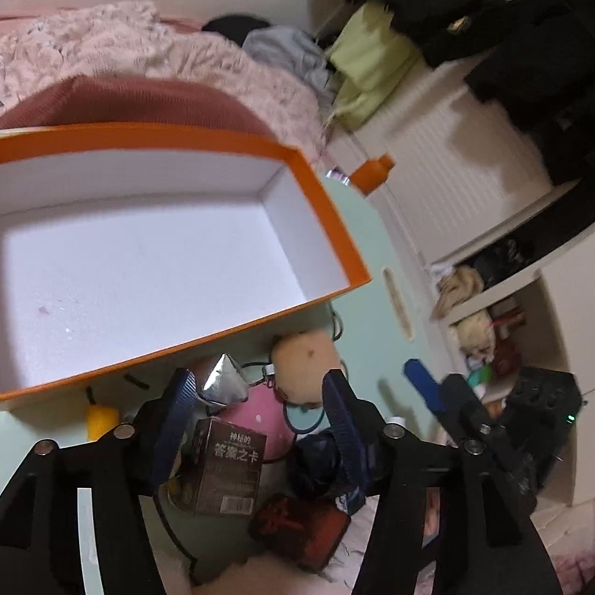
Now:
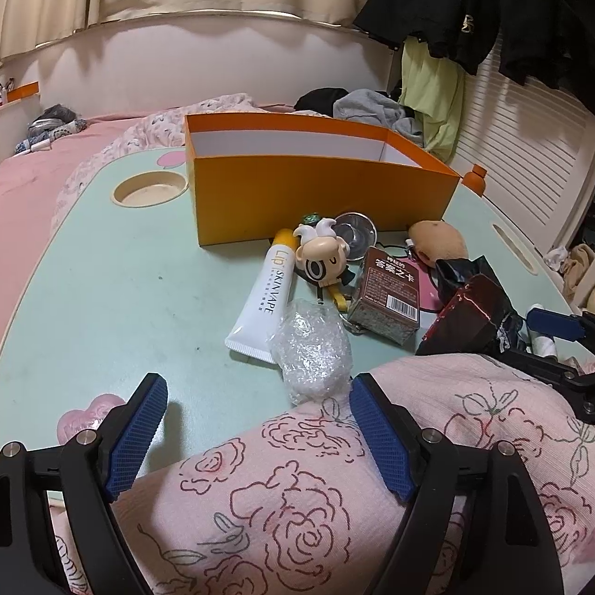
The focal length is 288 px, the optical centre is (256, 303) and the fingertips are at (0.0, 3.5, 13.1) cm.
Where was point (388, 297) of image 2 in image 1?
[223, 499]
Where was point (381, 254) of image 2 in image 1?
[224, 430]
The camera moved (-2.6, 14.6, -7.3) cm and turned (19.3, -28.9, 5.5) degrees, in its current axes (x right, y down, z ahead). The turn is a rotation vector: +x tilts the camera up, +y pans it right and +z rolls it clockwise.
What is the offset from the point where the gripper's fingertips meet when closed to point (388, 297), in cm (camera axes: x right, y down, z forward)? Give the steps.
In image 1: (223, 499)
Lens distortion: too large to triangulate
Depth ≈ 15.0 cm
Right of the camera ≈ 7.4 cm
Down from the camera ≈ -0.3 cm
Offset = (right, down, depth) − fingertips = (7.4, -0.3, 15.0) − (0.0, 3.5, 13.1) = (7.4, -3.8, 1.9) cm
Would closing now pinch that exact spot? no
